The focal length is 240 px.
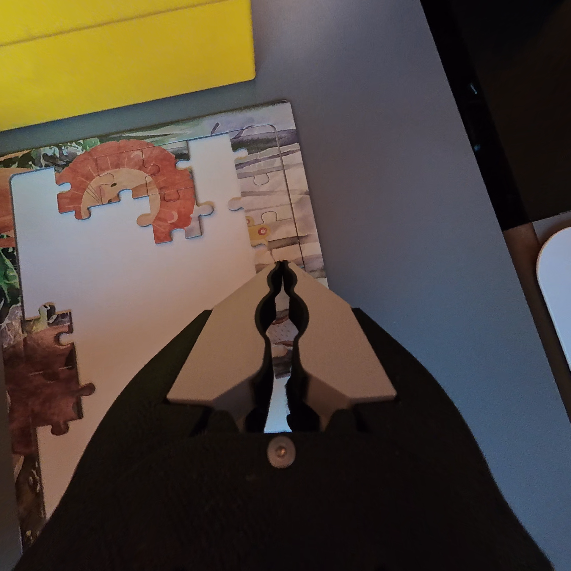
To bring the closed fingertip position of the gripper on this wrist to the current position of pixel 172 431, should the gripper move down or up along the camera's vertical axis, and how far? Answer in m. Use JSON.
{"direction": "down", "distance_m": 0.048}

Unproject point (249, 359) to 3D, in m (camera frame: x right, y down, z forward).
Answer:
(-0.011, 0.023, 0.075)

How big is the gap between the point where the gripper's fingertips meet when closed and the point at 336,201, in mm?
57

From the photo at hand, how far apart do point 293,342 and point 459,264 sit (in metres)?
0.120

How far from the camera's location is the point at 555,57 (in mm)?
165

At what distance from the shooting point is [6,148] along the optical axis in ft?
0.550

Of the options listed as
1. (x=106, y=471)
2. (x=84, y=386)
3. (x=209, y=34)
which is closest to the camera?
(x=106, y=471)

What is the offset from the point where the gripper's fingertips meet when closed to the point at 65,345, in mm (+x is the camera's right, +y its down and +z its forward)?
(-142, 52, 3)

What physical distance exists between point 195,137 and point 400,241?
15.7 cm

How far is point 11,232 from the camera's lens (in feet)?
0.534

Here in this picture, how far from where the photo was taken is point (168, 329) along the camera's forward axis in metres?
0.156

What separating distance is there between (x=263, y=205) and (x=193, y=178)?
0.170 feet

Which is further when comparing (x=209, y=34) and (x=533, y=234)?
(x=533, y=234)

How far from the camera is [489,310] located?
154mm

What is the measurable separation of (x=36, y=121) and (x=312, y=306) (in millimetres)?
227

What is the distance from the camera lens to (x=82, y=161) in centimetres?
16.6

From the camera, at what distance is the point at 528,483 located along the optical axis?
0.477ft

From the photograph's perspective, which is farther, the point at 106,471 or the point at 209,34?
the point at 209,34

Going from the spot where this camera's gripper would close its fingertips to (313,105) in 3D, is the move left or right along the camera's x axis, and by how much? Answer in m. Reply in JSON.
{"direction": "right", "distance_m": 0.021}

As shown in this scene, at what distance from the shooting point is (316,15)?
0.171 m

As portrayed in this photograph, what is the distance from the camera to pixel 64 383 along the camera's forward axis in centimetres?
15.4

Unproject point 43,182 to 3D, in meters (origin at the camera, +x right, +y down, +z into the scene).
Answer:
(-0.167, -0.071, 0.165)

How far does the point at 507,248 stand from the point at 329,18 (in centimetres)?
20.1

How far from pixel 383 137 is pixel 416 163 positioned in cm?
2.8

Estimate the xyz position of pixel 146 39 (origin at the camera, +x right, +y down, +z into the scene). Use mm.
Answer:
(-74, -131, 128)

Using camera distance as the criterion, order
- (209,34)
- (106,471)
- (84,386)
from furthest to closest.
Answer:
(84,386) → (209,34) → (106,471)
